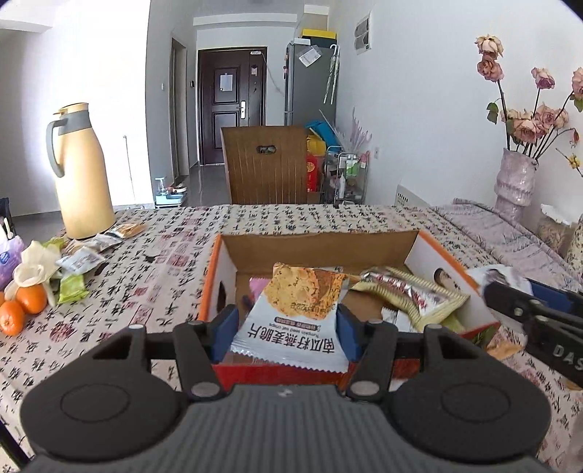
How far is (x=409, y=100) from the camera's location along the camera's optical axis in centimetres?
133.8

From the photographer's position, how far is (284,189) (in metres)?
1.241

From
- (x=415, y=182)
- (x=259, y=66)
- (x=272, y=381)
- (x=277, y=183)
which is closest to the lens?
(x=272, y=381)

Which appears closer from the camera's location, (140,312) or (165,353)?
(165,353)

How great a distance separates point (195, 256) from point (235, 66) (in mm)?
4582

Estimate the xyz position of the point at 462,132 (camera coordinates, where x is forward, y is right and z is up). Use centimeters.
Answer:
(94.4, 77.2, 48.7)

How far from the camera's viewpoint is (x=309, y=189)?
1933 mm

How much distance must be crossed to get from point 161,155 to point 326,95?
198.6cm

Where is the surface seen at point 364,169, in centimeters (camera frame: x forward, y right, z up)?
(205.6, 62.3, 59.1)

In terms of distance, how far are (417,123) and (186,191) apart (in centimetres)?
253.2

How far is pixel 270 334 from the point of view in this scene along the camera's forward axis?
0.420ft

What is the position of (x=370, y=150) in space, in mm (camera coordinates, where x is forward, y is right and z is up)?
(1987, 655, 735)

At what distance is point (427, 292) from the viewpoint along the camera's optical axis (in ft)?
1.003

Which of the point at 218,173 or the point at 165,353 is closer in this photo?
the point at 165,353

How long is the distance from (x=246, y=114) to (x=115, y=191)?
2.707 m

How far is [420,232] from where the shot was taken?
0.413 metres

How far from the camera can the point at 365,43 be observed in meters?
1.725

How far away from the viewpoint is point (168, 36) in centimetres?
232.2

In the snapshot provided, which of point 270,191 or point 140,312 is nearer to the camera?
point 140,312

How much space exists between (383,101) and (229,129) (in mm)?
1220

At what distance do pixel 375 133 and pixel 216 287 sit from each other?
194.4cm

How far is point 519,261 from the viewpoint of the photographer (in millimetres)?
453

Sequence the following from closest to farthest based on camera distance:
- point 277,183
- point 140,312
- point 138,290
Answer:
point 140,312 < point 138,290 < point 277,183
